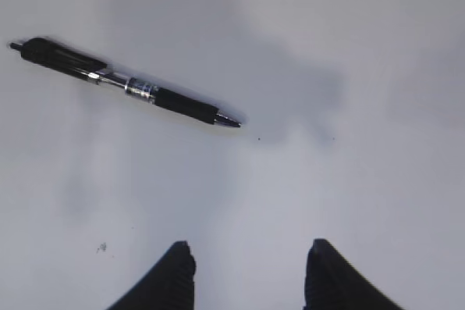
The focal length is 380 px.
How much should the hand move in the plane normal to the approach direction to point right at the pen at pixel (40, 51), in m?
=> 0.121 left; 0.043 up
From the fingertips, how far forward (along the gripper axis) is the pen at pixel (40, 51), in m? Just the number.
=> 0.146
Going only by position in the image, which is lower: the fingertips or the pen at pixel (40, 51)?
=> the fingertips
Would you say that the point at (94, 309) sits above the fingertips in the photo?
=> no
